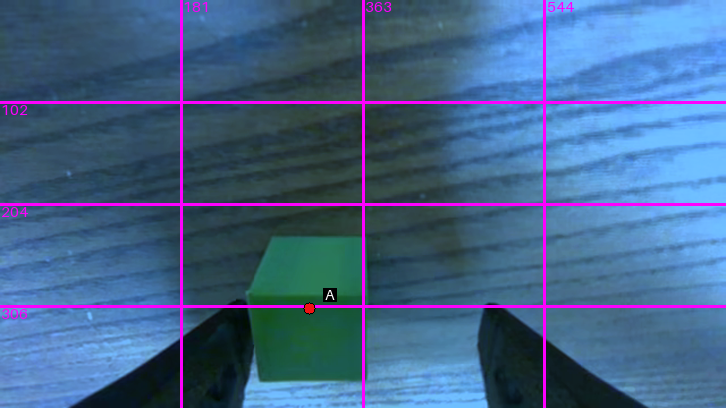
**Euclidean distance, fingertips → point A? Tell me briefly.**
Straight-line range from the fingertips to point A: 1.0 in.

